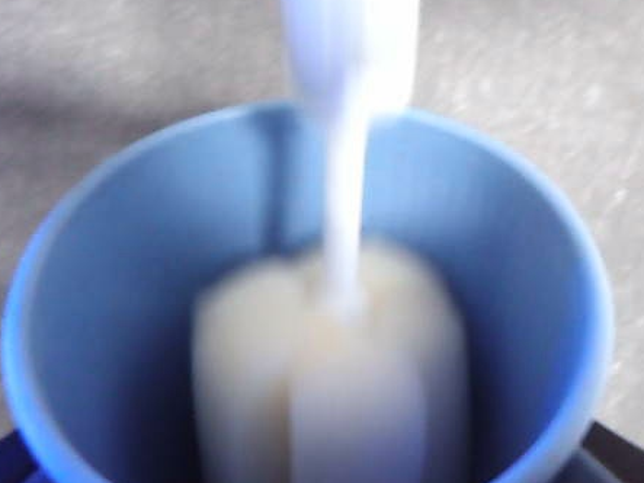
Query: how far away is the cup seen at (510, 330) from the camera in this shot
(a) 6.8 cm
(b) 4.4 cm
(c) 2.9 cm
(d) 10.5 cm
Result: d
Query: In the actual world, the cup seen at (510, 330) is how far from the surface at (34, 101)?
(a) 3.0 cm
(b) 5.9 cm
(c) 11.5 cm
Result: c
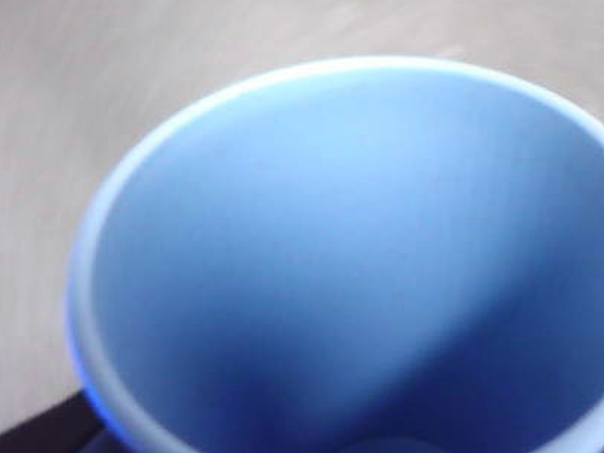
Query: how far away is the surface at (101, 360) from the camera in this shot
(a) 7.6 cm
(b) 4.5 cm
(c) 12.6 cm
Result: a
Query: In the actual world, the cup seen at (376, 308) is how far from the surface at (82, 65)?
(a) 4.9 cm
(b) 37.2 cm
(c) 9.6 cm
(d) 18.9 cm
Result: d
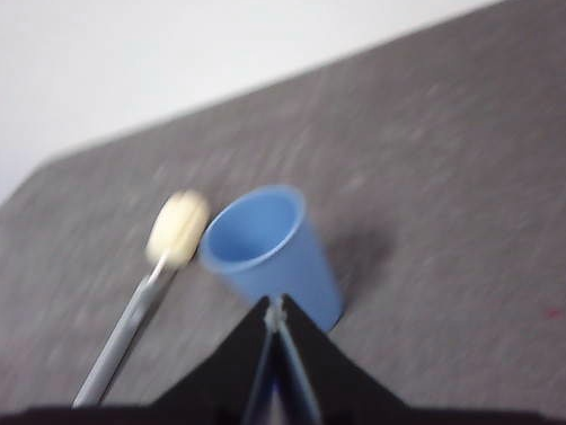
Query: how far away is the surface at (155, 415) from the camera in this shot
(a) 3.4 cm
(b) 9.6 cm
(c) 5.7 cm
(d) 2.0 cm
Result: c
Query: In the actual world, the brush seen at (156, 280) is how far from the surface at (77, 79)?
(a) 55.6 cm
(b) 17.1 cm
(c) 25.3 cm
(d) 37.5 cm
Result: a
